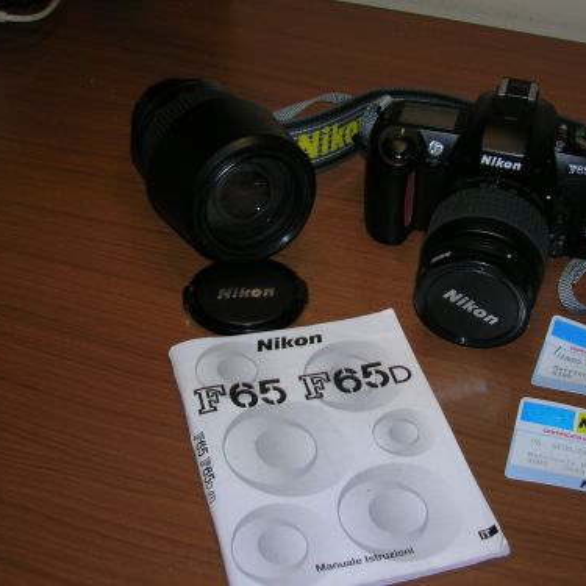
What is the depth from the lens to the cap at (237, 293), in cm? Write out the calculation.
Edge pixels: (182, 301), (308, 292)
Physical span across the view ≈ 6.9 cm
Apparent span = √((308 − 182)² + (301 − 292)²) = 126 px
Focal length ≈ 1040 px
Distance = focal length × physical span / apparent span = 1040 × 6.9 / 126 = 57.0 cm
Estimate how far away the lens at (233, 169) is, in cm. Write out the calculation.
Edge pixels: (135, 169), (315, 170)
Physical span across the view ≈ 10.6 cm
Apparent span = √((315 − 135)² + (170 − 169)²) = 180 px
Distance = focal length × physical span / apparent span = 1040 × 10.6 / 180 = 61.2 cm
